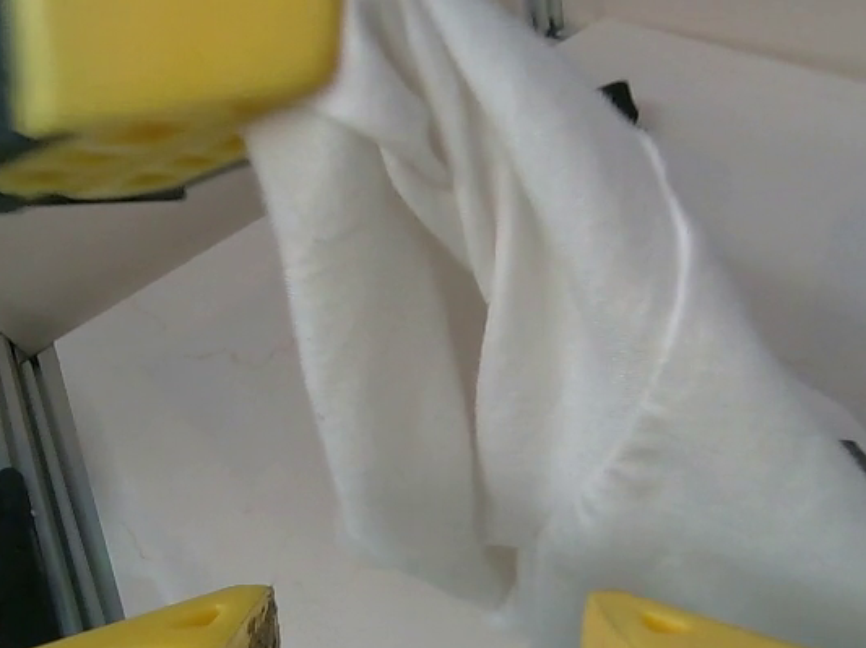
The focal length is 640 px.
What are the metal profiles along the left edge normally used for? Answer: They are normally used to build sturdy frames for workstations and machines.
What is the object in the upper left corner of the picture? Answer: A yellow gripper finger
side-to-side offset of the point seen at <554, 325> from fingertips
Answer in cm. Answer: Right: 2.2 cm
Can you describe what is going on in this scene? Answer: A piece of white fabric hangs in folds over a pale surface, with its upper part up beside a yellow gripper part. More yellow gripper tips poke in along the bottom edge, and metal framing runs along the left side.
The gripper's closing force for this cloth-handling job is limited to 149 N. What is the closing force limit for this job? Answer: 149 N
